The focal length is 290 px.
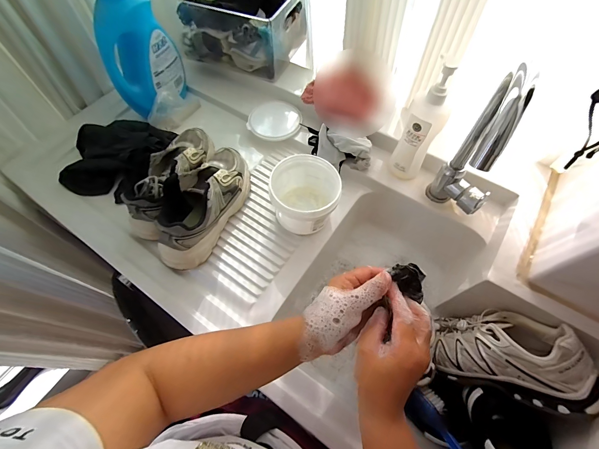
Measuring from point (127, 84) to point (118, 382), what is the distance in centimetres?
63.0

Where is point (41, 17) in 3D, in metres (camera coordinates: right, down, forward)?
(-0.522, -0.420, 0.589)

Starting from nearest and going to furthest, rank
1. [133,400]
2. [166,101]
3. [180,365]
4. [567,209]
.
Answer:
[133,400] → [180,365] → [567,209] → [166,101]

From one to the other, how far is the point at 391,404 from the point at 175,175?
1.489ft

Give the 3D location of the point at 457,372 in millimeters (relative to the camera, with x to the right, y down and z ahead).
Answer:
(275, 258, 507)

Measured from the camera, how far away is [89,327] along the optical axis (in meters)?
0.980

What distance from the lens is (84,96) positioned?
2.487ft

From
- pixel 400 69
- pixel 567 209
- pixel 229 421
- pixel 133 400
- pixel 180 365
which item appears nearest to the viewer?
pixel 133 400

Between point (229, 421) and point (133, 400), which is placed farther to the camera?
point (229, 421)

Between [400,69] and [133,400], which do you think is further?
[400,69]

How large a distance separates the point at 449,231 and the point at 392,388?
1.392 ft

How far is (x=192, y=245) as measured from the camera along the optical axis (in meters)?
0.485

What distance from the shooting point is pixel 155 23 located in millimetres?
634

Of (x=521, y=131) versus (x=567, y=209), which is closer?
(x=567, y=209)

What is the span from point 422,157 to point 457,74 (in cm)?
15.8

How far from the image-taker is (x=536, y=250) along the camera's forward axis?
0.482 metres

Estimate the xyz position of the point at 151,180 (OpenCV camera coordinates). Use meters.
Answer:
(-0.267, -0.079, 0.526)

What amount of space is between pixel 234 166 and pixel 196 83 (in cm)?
36.7

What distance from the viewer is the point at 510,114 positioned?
0.287 meters

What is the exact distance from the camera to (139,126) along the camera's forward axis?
2.209 feet

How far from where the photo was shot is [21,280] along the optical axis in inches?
28.68

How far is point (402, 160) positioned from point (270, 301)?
36.7cm

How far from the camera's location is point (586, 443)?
0.396 metres
